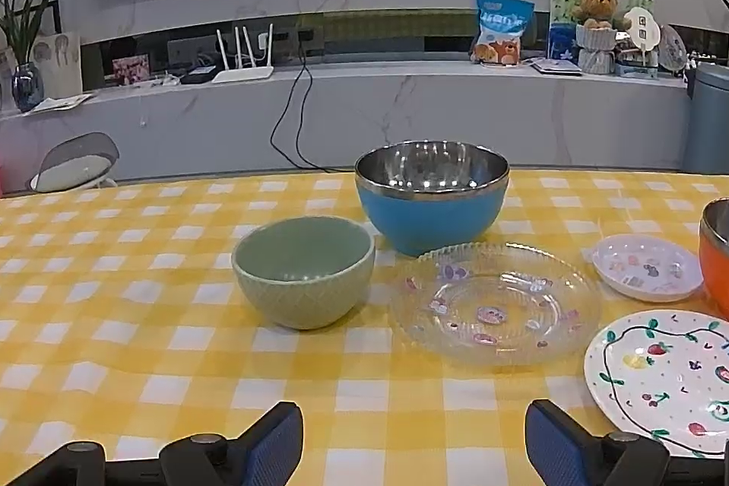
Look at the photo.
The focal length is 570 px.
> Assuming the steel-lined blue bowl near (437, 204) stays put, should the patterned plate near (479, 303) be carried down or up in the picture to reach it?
up
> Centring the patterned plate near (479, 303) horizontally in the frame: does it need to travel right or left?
left
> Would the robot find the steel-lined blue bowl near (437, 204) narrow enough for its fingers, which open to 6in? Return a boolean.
true
